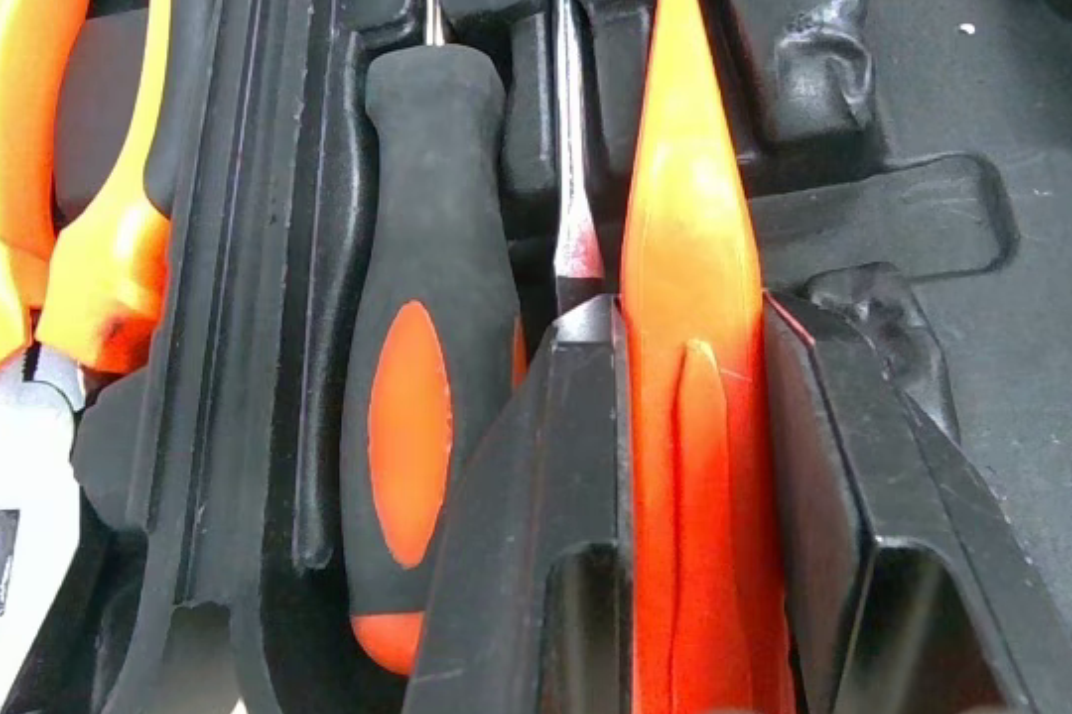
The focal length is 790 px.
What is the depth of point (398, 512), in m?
0.094
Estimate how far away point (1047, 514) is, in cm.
9.9
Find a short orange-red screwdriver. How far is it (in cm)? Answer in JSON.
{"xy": [689, 201], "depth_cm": 9.5}
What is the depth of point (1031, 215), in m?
0.113
